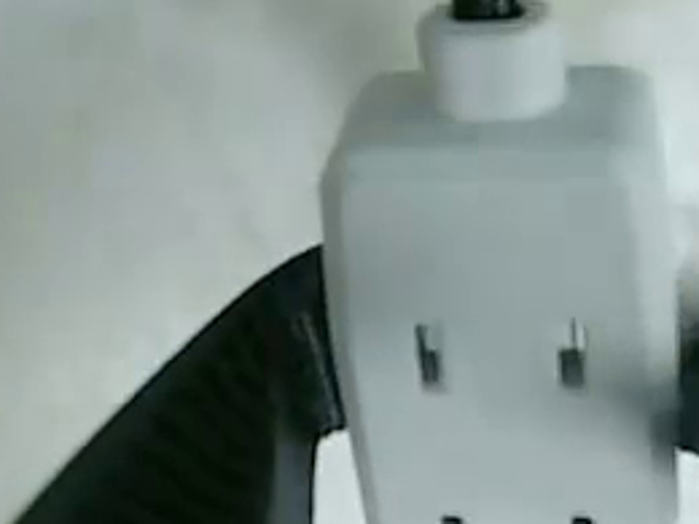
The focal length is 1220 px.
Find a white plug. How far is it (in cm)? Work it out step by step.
Location: (501, 267)
Edge pixels: (330, 308), (674, 293)
Span in the image = √((674 - 330)² + (308 - 293)²) = 344 px
True span ≈ 3.2 cm
Distance = focal length × true span / span in the image = 1220 × 3.2 / 344 = 11.3 cm
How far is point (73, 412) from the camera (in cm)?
17.8
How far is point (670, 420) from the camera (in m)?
0.116
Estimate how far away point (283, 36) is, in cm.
15.4
